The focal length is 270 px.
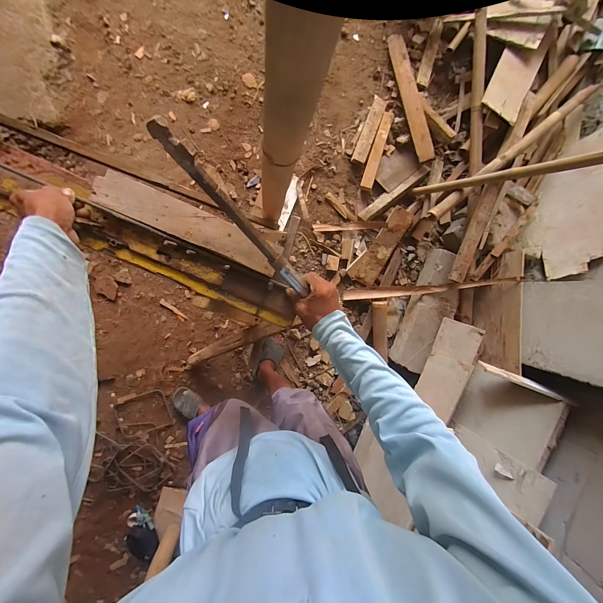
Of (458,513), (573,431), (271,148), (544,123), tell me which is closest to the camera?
(458,513)

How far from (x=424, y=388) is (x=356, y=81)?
1456mm

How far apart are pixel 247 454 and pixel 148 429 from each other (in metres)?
1.07

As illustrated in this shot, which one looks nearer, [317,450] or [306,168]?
[317,450]

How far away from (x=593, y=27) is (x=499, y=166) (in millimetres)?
909

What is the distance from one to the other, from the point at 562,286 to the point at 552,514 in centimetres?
87.9

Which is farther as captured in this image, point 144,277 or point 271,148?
point 144,277

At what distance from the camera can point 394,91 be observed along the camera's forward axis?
1276 millimetres

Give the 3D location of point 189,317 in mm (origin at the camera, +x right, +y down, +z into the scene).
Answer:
(-531, 74, 1279)

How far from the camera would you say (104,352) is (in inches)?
47.55

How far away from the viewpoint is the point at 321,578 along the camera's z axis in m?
0.21

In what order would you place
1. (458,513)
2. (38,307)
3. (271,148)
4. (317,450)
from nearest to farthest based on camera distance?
(458,513) < (38,307) < (271,148) < (317,450)

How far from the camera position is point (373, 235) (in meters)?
1.32

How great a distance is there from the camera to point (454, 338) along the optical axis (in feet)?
3.95

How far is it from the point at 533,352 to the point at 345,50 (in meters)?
1.57

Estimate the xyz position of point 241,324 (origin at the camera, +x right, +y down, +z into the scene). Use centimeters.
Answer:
(-29.2, 11.5, 132.0)

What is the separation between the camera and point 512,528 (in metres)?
0.24

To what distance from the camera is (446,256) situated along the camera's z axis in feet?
4.14

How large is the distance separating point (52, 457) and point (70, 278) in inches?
9.16

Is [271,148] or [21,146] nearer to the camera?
[271,148]

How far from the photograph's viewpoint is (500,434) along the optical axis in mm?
1121

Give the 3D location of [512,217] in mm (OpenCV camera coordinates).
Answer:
(971, -384, 1239)

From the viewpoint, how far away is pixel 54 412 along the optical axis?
0.27 m
